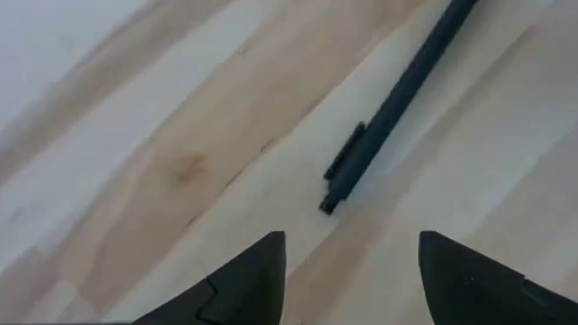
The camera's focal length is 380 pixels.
- How far into the scene is pixel (x=221, y=17), counting from the camera? Tell me briefly.
- Maybe 17.3 centimetres.
- How far into the scene is pixel (x=500, y=80), counting from the camera? Tell me briefly.
- Maybe 16.8 centimetres.
- How far into the scene is pixel (x=478, y=254), counting from the camera? Tell me briefly.
- Maybe 8.3 centimetres.
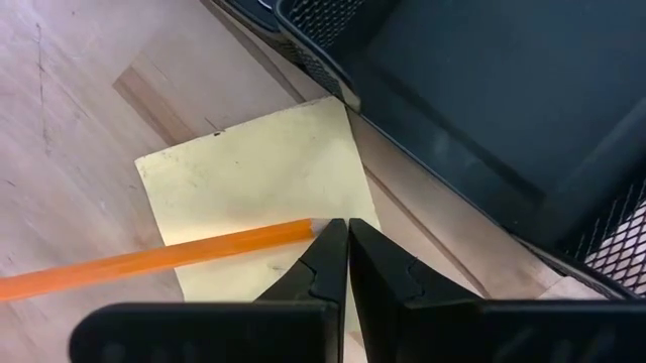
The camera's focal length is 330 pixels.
- How far into the scene is pixel (x=239, y=44), counting from the camera? Tell me briefly.
- Maybe 11.0 centimetres.
- How far into the scene is pixel (x=151, y=235), counting from the camera? Tell me briefly.
- Maybe 12.1 centimetres.
- How far into the scene is pixel (x=441, y=22), counting from the camera? Tell me briefly.
- Maybe 10.1 centimetres.
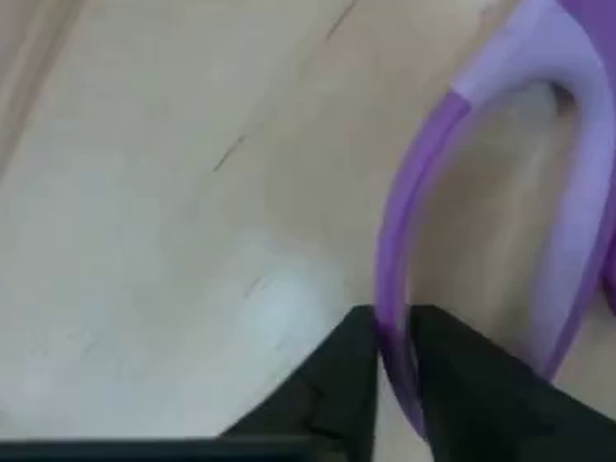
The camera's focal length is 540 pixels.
- How far into the scene is pixel (x=435, y=307), counting from the camera? Tell me briefly.
- Maybe 10.1 centimetres.
- How far into the scene is pixel (x=203, y=337), counting from the camera? Tell me briefly.
- Maybe 10.9 centimetres.
- How far into the scene is pixel (x=156, y=202), counting from the camera? Tell me briefly.
- Maybe 9.8 centimetres.
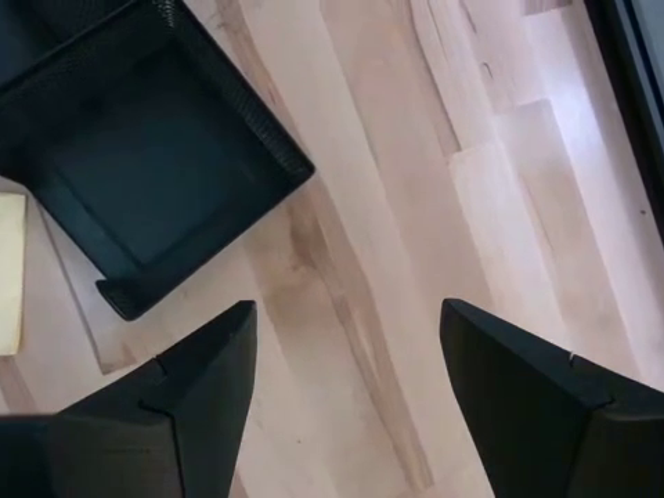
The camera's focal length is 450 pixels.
- How far into the scene is pixel (x=74, y=316), counting from the camera? Tell me briefly.
- Maybe 21.7 centimetres.
- How far into the scene is pixel (x=653, y=116), counting from the camera? Tell me briefly.
- Maybe 29.7 centimetres.
- How far into the scene is pixel (x=627, y=109), counting from the camera? Tell me briefly.
- Maybe 30.9 centimetres.
